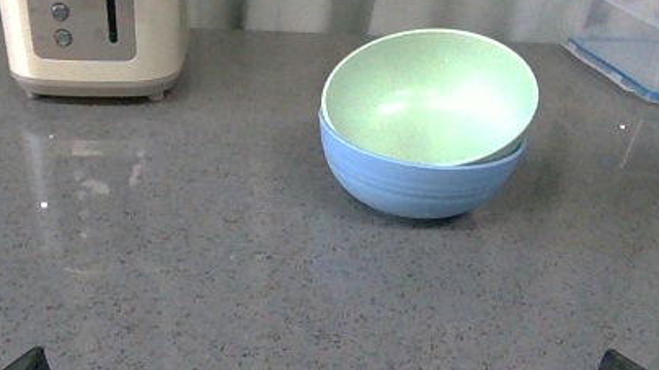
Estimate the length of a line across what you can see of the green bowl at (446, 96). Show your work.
Physical size: about 13.2 cm
Edges: (322, 97), (537, 97)
Apparent size = 537 - 322 = 215 px
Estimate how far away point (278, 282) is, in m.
0.366
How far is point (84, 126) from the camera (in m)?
0.539
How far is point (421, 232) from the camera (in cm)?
41.8
